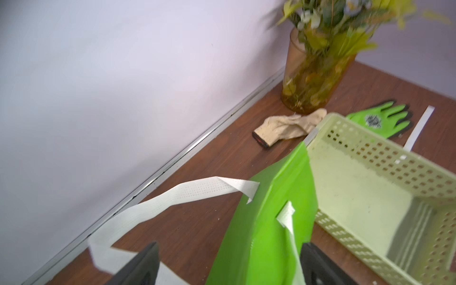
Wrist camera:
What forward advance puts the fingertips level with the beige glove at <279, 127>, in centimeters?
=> 37.1 centimeters
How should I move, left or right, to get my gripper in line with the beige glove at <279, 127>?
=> right
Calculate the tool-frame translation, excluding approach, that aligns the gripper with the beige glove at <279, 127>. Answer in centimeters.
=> right by 14.4 centimeters; down by 5.5 centimeters
